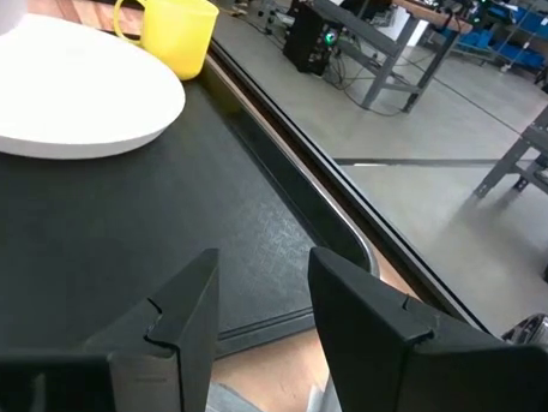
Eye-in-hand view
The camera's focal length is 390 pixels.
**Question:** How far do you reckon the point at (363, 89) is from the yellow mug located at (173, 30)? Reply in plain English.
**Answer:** In the real scene, the point at (363, 89) and the yellow mug located at (173, 30) are separated by 322.1 cm, point to point.

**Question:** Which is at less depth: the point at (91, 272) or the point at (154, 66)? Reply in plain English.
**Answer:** For the point at (91, 272) versus the point at (154, 66), closer to the camera is the point at (91, 272).

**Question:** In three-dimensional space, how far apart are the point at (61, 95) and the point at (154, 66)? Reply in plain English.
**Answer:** The actual distance between the point at (61, 95) and the point at (154, 66) is close to 10.8 cm.

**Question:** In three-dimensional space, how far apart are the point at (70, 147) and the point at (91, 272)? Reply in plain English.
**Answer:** The 3D distance between the point at (70, 147) and the point at (91, 272) comes to 11.0 cm.

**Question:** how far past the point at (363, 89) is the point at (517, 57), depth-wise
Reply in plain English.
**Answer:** From the viewpoint, the point at (517, 57) is farther than the point at (363, 89) by approximately 242.6 cm.

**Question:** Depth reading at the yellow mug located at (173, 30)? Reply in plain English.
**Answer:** The picture puts the yellow mug located at (173, 30) at a depth of 44.4 cm.

